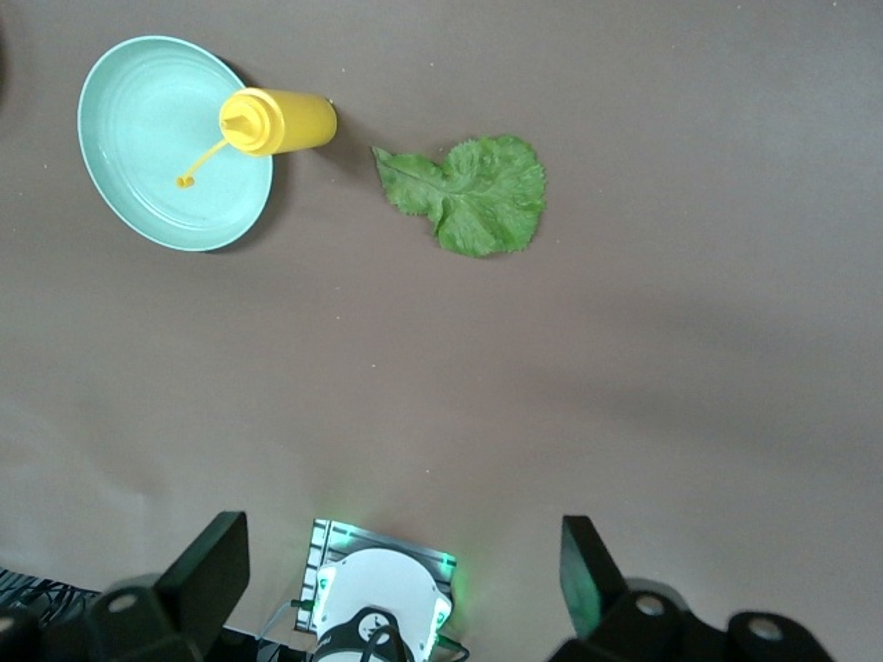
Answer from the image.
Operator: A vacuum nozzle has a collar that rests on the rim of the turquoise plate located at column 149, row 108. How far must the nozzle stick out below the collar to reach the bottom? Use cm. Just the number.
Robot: 2
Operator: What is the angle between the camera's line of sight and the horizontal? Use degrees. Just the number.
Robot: 67
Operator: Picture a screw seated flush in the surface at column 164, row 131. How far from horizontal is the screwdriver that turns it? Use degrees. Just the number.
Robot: 88
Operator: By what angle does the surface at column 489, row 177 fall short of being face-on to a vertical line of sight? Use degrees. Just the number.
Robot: 5
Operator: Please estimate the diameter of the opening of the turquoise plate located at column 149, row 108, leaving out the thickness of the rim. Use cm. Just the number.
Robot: 18
